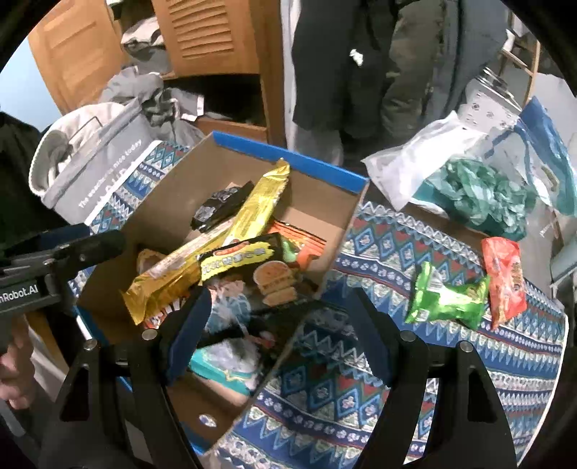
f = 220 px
By my estimate, the surface at (382,126) is 39 cm from the camera.
Seen from the camera, the patterned table at (396,252) lies at a depth of 27 cm.
The 3D distance between the surface at (404,253) and the patterned table at (396,252) comes to 1 cm.
The distance from the camera to the surface at (338,141) is 69 cm.
The surface at (404,253) is at a depth of 27 cm.
Looking through the camera, the surface at (369,223) is about 30 cm away.
In the depth comparison of the surface at (384,338) and the surface at (238,394), the closer one is the surface at (384,338).
